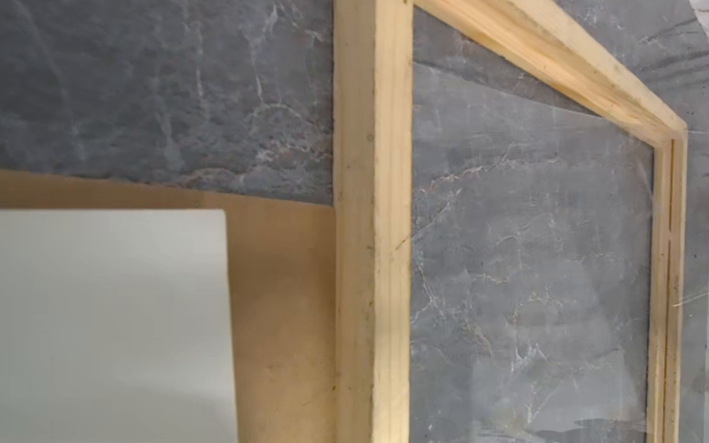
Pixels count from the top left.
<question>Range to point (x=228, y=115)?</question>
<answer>11.7 cm</answer>
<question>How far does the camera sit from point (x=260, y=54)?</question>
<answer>12.3 cm</answer>
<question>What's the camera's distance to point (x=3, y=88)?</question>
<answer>9.3 cm</answer>
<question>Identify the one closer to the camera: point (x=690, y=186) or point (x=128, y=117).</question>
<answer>point (x=128, y=117)</answer>
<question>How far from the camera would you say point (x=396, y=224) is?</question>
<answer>12.7 cm</answer>
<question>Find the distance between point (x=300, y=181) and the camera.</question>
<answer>12.8 cm</answer>
